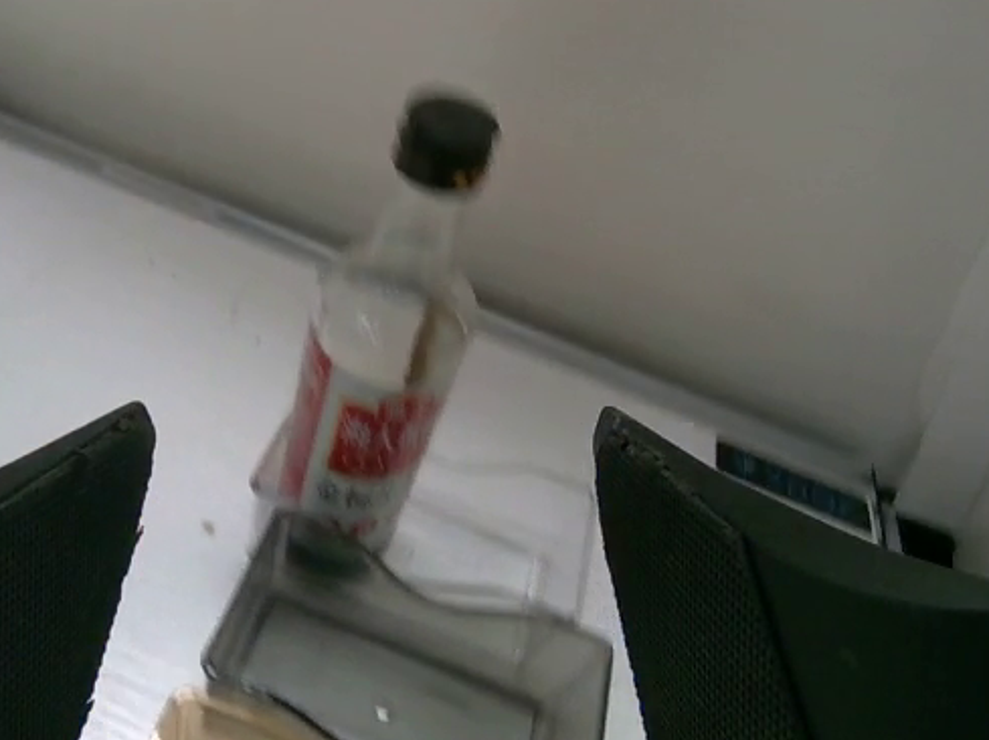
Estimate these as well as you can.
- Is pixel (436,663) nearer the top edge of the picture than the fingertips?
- No.
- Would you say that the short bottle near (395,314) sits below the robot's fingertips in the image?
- No.
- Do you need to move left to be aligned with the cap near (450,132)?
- No.
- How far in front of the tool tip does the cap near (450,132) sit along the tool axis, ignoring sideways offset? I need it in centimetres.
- 12.4 centimetres.
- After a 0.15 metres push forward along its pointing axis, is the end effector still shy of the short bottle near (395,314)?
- No.
